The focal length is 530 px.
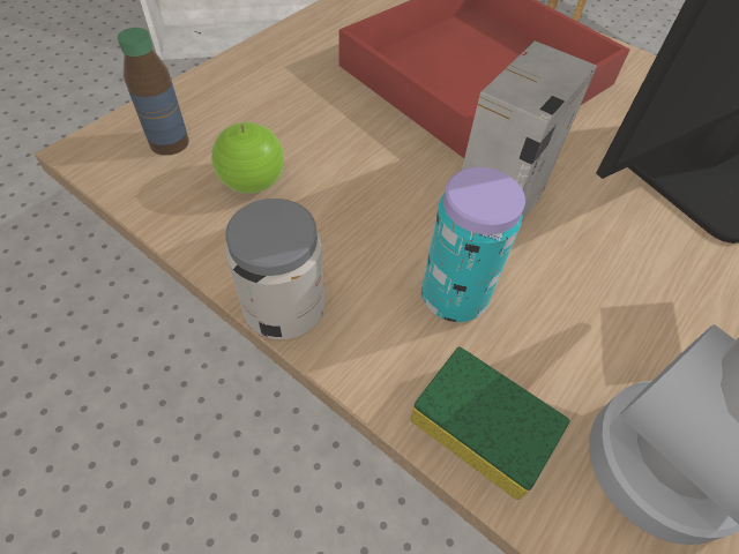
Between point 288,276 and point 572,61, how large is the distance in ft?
1.027

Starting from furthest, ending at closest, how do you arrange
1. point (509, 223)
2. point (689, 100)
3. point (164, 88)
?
point (164, 88) → point (689, 100) → point (509, 223)

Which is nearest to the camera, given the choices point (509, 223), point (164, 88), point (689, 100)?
point (509, 223)

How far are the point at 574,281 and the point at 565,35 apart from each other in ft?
1.338

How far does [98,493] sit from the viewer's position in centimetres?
101.9

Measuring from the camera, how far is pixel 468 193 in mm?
400

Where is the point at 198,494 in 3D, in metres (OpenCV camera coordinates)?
(-0.332, 0.421, 1.025)

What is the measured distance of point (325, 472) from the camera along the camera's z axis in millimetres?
1058

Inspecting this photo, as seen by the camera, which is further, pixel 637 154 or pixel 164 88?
pixel 164 88

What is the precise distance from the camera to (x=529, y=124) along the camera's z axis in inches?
16.88

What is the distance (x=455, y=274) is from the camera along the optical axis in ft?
1.432

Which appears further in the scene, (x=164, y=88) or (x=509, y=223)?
(x=164, y=88)

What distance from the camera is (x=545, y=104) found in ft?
1.411

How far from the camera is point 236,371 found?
1.178 meters

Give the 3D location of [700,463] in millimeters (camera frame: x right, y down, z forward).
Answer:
(206, 116, 331)

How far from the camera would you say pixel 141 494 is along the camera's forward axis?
40.19 inches

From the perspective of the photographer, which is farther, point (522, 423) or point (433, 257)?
point (433, 257)

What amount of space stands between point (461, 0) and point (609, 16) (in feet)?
5.577

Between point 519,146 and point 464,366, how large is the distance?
0.191 m

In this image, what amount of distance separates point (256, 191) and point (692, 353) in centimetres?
42.0

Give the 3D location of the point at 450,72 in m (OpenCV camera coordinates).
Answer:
(0.112, -0.282, 0.730)

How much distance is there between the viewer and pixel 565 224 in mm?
577

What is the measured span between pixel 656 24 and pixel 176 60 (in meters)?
1.863
